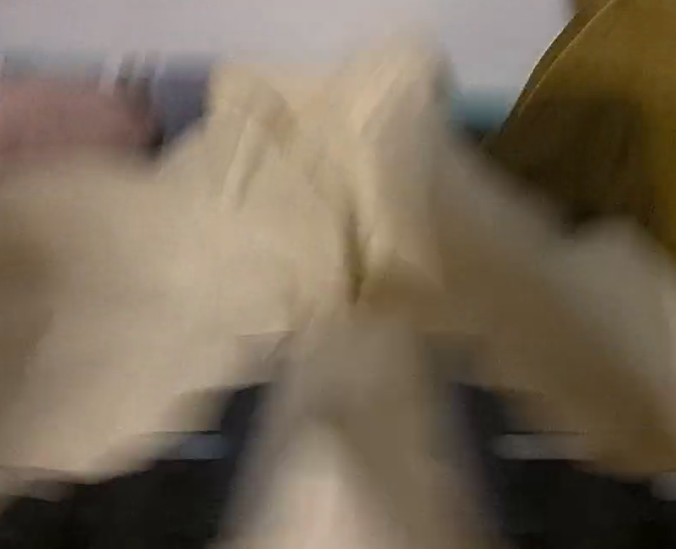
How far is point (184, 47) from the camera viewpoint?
0.344 meters

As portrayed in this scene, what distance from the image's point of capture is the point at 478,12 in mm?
209

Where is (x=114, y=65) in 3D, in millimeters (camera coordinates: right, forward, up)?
(-193, 388, 173)

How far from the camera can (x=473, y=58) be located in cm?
23.3

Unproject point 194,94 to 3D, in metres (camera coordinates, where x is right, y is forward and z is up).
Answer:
(-0.104, 0.347, 0.127)

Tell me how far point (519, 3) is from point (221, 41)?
0.673 feet

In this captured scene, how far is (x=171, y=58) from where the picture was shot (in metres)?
0.361

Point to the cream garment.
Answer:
(357, 315)

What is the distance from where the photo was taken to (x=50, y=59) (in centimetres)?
46.4

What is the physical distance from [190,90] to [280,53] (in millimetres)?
84

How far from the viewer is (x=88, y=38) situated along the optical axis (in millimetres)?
394

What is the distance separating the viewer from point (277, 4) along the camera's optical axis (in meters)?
0.268

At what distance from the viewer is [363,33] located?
256 mm
